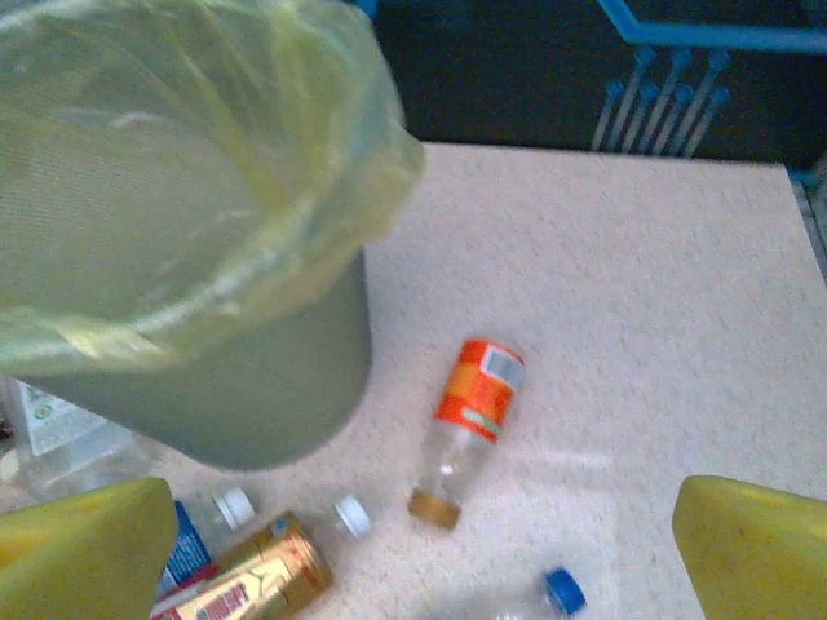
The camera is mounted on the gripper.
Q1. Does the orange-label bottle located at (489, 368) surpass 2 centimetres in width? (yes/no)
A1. yes

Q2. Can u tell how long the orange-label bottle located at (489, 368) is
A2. approx. 0.074 metres

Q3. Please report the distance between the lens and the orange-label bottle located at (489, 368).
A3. approx. 0.410 metres

